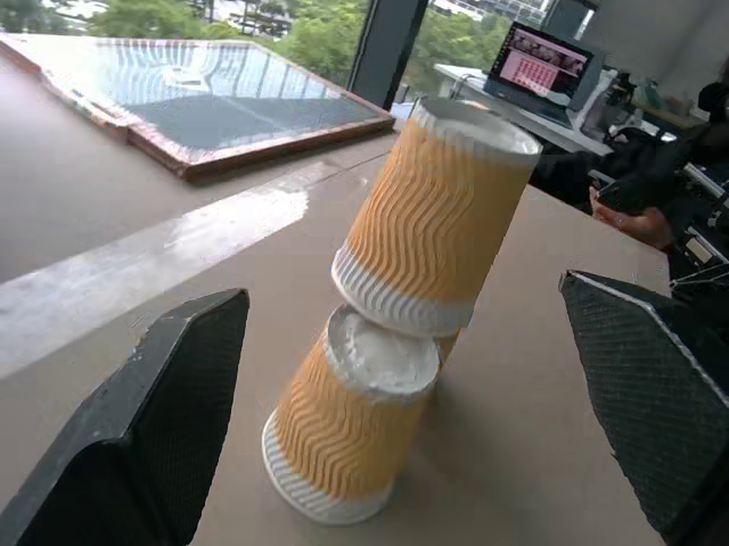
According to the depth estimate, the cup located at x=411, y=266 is 173 millimeters from the camera.
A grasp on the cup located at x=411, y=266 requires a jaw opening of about 56 millimeters.
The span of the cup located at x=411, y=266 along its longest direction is 98 millimeters.
